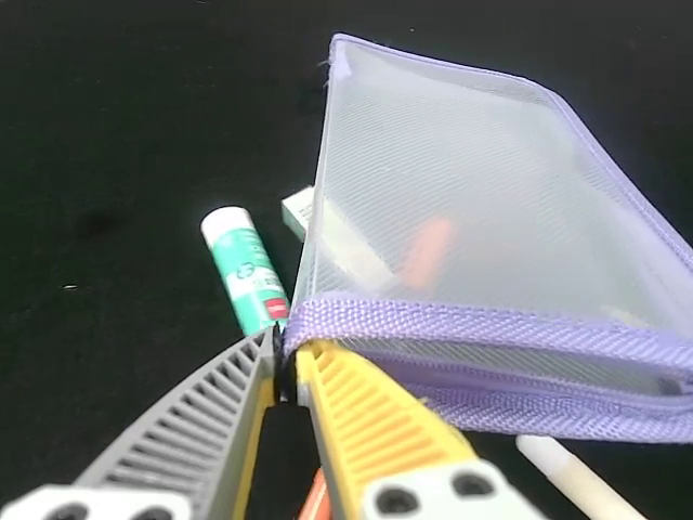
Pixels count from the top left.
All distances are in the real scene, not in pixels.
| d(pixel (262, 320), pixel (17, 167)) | 159 mm |
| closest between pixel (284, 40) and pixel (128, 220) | pixel (128, 220) |
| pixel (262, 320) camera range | 179 mm |
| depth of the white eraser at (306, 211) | 204 mm |
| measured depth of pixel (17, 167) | 243 mm |
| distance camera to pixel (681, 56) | 314 mm |
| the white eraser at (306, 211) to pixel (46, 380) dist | 118 mm |
